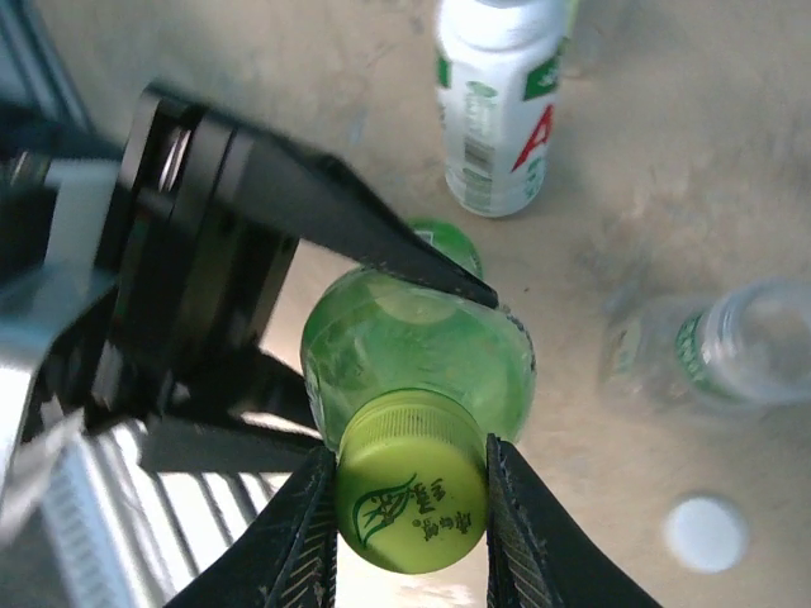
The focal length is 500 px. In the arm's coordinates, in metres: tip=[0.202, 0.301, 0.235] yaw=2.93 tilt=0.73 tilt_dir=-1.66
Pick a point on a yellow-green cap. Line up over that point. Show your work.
Yellow-green cap: at (412, 475)
Going straight down, the gripper lands at: (455, 437)
Error right in the image ≈ 0.001 m
Error up in the image ≈ -0.001 m
Image right, in the arm's axes = (cos(yaw), sin(yaw)) = (cos(2.93), sin(2.93)) = (-0.978, 0.210)
Image up, in the arm's axes = (-sin(yaw), cos(yaw)) = (-0.210, -0.978)
Move = error right × image right + error up × image up = 0.001 × (-0.978, 0.210) + (-0.001) × (-0.210, -0.978) = (-0.001, 0.001) m
New position = tip + move = (0.202, 0.301) + (-0.001, 0.001) = (0.201, 0.302) m
Length of the move = √((-0.001)² + 0.001²) = 0.001 m
Already lined up (within 0.02 m)? 0.001 < 0.02, so yes
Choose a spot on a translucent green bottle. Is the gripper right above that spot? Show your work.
Translucent green bottle: at (418, 370)
Going straight down, the gripper lands at: (455, 437)
Error right in the image ≈ -0.001 m
Error up in the image ≈ 0.020 m
Image right, in the arm's axes = (cos(yaw), sin(yaw)) = (cos(2.93), sin(2.93)) = (-0.978, 0.210)
Image up, in the arm's axes = (-sin(yaw), cos(yaw)) = (-0.210, -0.978)
Move = error right × image right + error up × image up = -0.001 × (-0.978, 0.210) + 0.020 × (-0.210, -0.978) = (-0.003, -0.020) m
New position = tip + move = (0.202, 0.301) + (-0.003, -0.020) = (0.199, 0.281) m
Length of the move = √((-0.003)² + (-0.020)²) = 0.02022 m
Lined up (within 0.02 m)? 0.02022 ≥ 0.02, so no
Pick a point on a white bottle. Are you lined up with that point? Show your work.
White bottle: at (497, 44)
Going straight down, the gripper lands at: (455, 437)
Error right in the image ≈ 0.027 m
Error up in the image ≈ 0.150 m
Image right, in the arm's axes = (cos(yaw), sin(yaw)) = (cos(2.93), sin(2.93)) = (-0.978, 0.210)
Image up, in the arm's axes = (-sin(yaw), cos(yaw)) = (-0.210, -0.978)
Move = error right × image right + error up × image up = 0.027 × (-0.978, 0.210) + 0.150 × (-0.210, -0.978) = (-0.058, -0.141) m
New position = tip + move = (0.202, 0.301) + (-0.058, -0.141) = (0.144, 0.160) m
Length of the move = √((-0.058)² + (-0.141)²) = 0.152 m
Lined up (within 0.02 m)? 0.152 ≥ 0.02, so no
